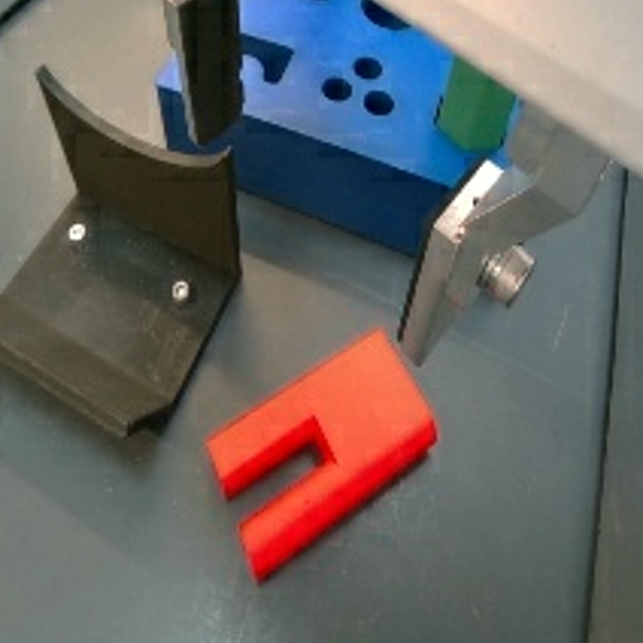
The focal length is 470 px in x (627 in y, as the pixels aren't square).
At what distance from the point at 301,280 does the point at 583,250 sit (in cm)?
18.3

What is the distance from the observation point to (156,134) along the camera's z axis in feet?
1.09

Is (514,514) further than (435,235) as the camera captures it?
Yes

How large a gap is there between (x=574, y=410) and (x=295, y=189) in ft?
0.60

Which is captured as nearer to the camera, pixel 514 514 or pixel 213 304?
pixel 514 514

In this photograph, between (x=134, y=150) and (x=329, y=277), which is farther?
(x=329, y=277)

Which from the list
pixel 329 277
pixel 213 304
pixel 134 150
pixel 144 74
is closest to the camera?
pixel 134 150

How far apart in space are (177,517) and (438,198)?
0.19 metres

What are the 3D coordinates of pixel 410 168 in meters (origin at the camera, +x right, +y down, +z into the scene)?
(0.049, -0.063, 0.263)

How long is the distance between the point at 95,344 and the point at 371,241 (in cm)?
17.1

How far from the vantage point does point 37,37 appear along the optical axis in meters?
0.38

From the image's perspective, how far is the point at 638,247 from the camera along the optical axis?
11.76 inches

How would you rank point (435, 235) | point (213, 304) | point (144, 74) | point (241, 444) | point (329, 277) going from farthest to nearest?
point (144, 74) → point (329, 277) → point (213, 304) → point (241, 444) → point (435, 235)

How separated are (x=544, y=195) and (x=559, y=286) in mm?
233

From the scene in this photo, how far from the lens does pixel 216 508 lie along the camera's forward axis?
0.745ft

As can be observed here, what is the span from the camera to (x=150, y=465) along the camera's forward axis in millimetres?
233

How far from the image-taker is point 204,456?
23.7cm

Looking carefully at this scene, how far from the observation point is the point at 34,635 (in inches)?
7.78

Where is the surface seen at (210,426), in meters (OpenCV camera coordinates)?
(-0.058, 0.041, 0.244)

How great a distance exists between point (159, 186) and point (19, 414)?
0.385ft

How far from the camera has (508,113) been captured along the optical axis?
0.857ft

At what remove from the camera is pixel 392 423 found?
231 millimetres

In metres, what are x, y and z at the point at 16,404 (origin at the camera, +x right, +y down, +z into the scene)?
(-0.162, 0.034, 0.240)
